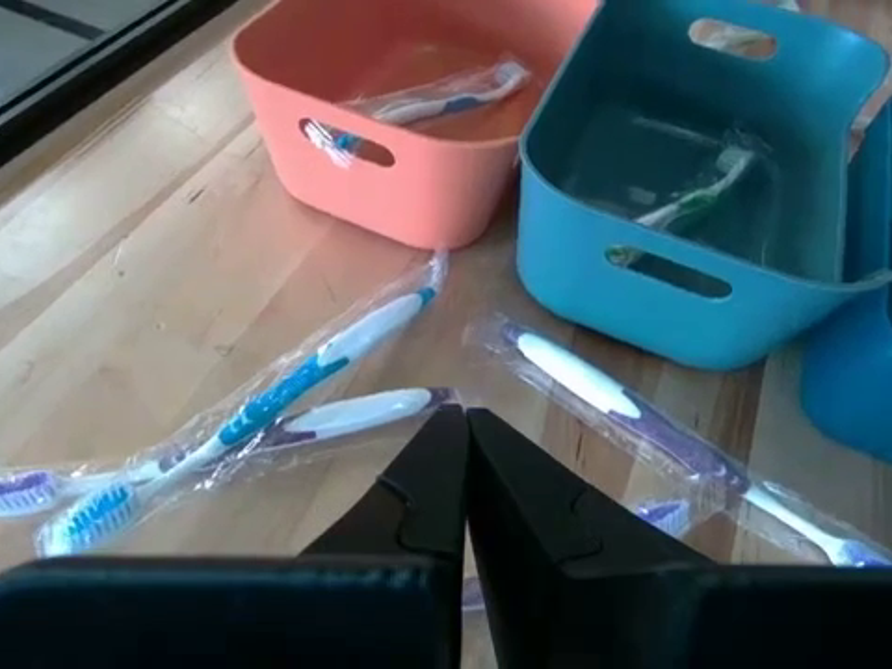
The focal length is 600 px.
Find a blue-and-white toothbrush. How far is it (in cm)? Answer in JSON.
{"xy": [110, 508], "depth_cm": 21.8}
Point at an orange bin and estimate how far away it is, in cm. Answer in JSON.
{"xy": [324, 52], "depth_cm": 35.3}
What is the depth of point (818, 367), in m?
0.258
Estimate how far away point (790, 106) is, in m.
0.341
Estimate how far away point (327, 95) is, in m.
0.368
